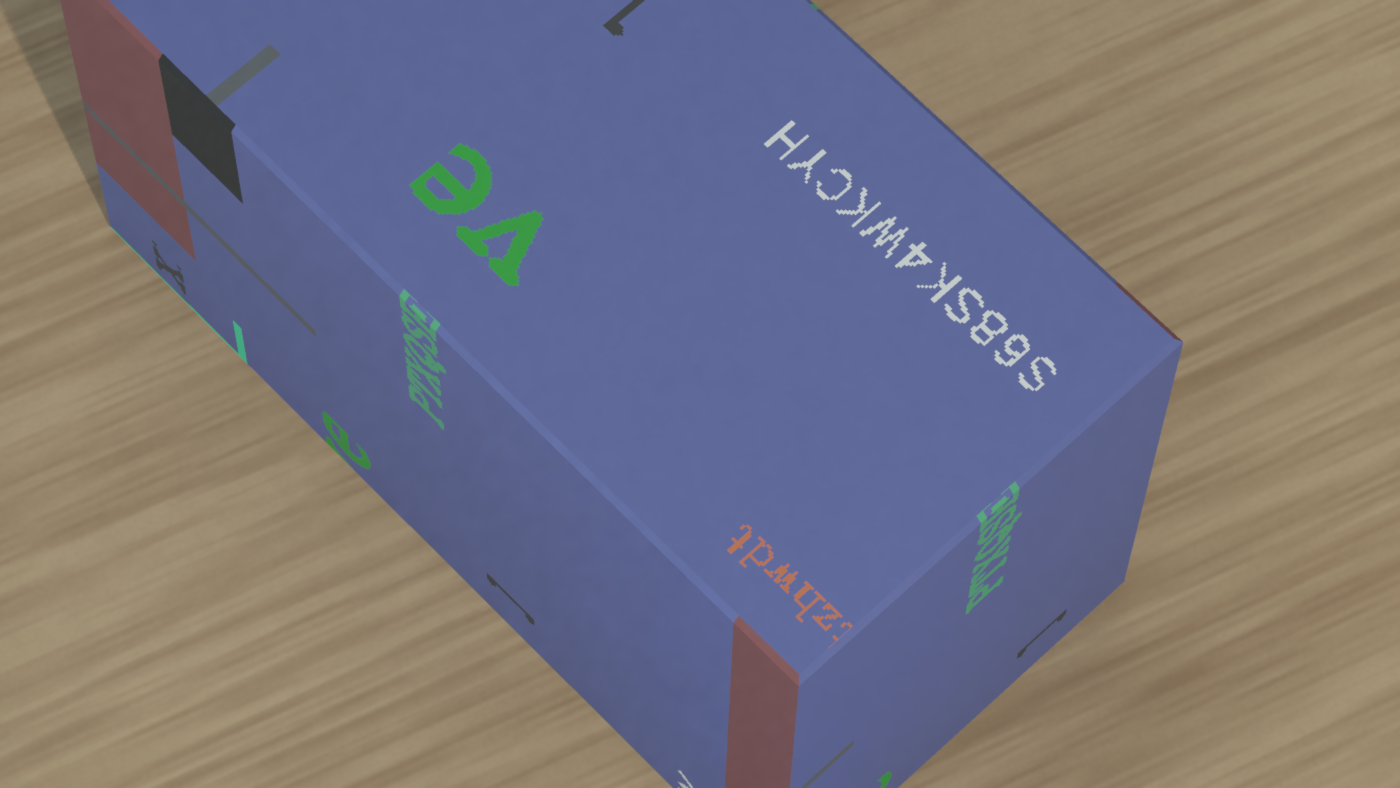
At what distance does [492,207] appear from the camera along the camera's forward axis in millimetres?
561

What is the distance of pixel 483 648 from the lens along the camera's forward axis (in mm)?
619

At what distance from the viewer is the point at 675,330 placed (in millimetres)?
555

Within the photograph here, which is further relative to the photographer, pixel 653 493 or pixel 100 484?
pixel 100 484

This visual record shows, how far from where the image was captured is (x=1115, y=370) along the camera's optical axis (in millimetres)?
553

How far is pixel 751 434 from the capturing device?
549 millimetres

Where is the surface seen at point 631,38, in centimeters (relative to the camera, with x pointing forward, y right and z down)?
(57.1, -0.8, -4.2)

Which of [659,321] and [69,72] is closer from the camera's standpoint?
[659,321]

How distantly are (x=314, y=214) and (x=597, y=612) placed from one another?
61 mm

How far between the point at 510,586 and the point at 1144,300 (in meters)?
0.097

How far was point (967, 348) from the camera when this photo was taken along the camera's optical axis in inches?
21.82

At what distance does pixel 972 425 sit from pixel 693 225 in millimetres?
41

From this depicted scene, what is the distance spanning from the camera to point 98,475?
24.72 inches

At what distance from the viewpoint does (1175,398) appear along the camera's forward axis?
2.082ft

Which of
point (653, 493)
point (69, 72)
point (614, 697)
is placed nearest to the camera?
point (653, 493)

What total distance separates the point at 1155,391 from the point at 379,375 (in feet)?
0.314

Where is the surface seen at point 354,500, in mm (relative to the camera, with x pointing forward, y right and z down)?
(627, -45, 14)

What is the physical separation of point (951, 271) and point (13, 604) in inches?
5.50

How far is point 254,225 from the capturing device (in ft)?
1.920

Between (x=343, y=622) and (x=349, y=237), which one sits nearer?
(x=349, y=237)

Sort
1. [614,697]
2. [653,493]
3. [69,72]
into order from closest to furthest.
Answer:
1. [653,493]
2. [614,697]
3. [69,72]

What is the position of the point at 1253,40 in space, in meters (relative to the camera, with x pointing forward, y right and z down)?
(0.657, 0.076, -0.048)

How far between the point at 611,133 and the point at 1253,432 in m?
0.113
